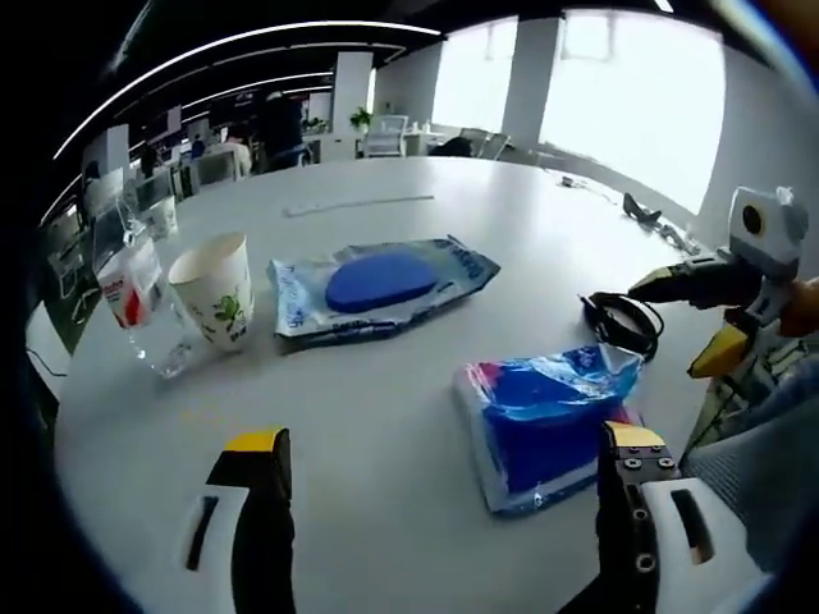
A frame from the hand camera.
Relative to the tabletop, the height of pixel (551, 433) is 0.029 m.
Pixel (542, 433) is 0.031 m above the tabletop.
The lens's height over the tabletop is 0.159 m.
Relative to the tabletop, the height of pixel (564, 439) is 0.024 m.
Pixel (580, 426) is 0.028 m above the tabletop.
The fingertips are 0.039 m off the tabletop.
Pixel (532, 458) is 0.021 m above the tabletop.
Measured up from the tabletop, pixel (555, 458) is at 0.016 m.
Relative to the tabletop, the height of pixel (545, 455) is 0.020 m.
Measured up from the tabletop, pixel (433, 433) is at 0.000 m.
